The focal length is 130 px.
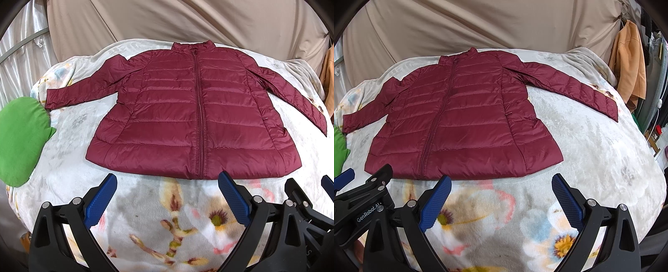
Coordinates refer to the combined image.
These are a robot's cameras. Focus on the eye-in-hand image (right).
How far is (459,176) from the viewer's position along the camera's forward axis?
0.216 m

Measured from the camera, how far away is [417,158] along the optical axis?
0.224 metres

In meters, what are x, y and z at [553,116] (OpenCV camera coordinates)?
(0.143, -0.070, 0.337)

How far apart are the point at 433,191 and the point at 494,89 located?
350 millimetres

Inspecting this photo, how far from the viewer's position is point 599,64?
43.7 centimetres

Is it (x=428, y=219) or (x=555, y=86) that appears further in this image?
(x=555, y=86)

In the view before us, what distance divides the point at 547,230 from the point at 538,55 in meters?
0.702

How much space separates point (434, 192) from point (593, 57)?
78.2 centimetres

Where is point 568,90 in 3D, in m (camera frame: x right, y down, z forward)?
(0.237, -0.183, 0.395)

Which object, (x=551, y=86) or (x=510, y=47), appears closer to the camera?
(x=551, y=86)

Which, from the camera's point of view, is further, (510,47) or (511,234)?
(510,47)

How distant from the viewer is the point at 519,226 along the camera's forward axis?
0.606 feet

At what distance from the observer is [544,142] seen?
0.847 feet

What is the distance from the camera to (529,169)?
0.737 ft

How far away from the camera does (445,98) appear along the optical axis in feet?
1.171

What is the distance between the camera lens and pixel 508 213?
19.9 cm

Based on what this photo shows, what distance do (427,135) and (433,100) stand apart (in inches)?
6.10
